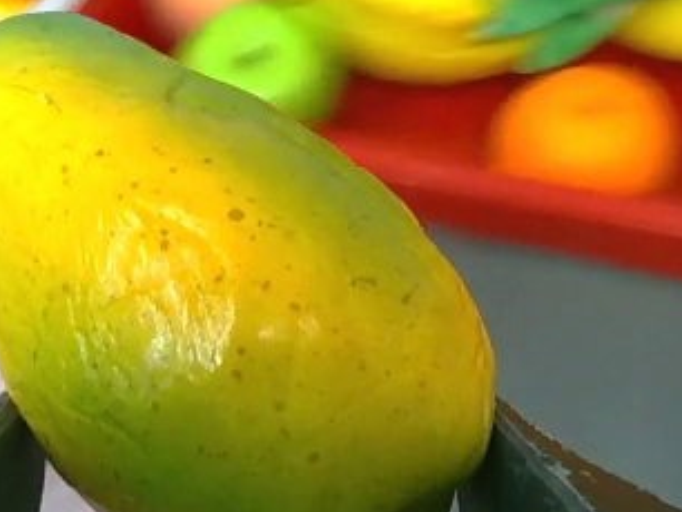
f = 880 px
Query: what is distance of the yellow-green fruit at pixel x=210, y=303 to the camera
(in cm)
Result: 9.8
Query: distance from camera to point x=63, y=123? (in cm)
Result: 10.7
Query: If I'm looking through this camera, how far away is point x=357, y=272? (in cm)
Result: 10.5
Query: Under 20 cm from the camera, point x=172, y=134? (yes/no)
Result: yes
